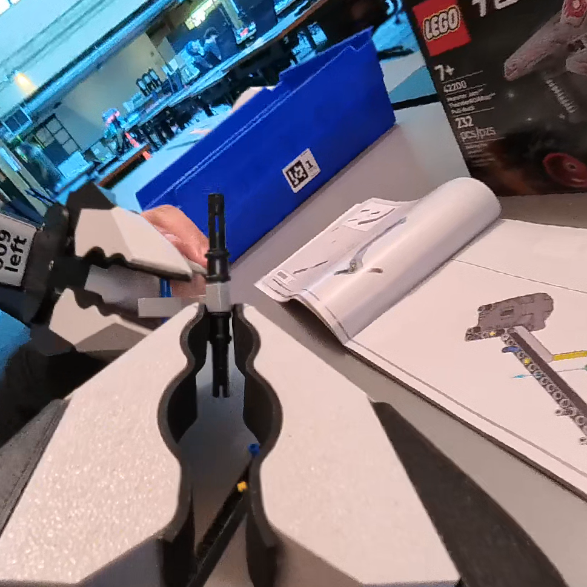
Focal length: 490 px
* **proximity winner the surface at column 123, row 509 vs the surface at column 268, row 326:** the surface at column 123, row 509
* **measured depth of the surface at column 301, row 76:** 71.8 cm
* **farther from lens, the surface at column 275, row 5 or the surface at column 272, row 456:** the surface at column 275, row 5
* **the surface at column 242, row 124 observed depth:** 72.8 cm
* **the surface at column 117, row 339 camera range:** 19.9 cm
